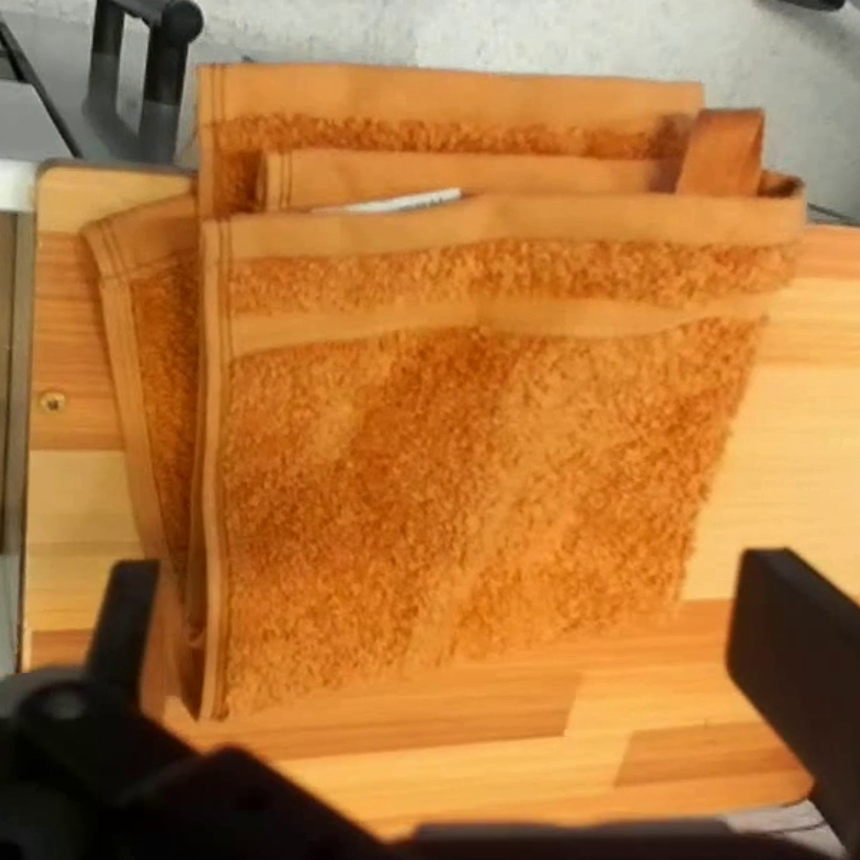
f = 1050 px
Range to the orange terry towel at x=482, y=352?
The range from the camera to the orange terry towel at x=482, y=352 is 292 millimetres.
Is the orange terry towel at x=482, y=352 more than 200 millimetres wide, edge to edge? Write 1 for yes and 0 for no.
0
